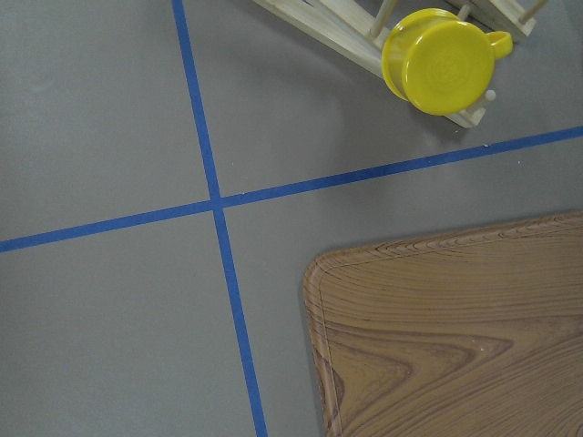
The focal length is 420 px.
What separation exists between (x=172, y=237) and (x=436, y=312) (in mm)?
253

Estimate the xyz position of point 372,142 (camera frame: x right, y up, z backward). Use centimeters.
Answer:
(7.7, 7.4, -40.4)

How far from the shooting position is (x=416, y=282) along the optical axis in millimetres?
385

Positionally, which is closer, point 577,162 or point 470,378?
point 470,378

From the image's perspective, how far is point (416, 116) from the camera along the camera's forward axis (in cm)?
40.6

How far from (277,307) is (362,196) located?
0.433 feet

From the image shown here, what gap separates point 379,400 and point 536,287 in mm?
177

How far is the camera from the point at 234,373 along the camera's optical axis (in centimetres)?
39.4

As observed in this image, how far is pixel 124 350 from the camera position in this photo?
1.288 feet

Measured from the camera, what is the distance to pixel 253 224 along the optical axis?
0.399 meters

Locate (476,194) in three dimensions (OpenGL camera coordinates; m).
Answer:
(0.177, 0.025, -0.405)

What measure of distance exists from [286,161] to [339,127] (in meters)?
0.060

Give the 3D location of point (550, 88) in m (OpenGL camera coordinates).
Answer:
(0.253, 0.128, -0.410)

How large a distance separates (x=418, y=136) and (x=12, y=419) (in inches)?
18.27

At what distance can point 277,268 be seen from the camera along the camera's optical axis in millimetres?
398

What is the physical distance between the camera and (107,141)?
15.71 inches

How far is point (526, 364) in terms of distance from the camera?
385 mm

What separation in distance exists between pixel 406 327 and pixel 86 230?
30.9cm

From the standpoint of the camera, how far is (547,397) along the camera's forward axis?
0.384 metres
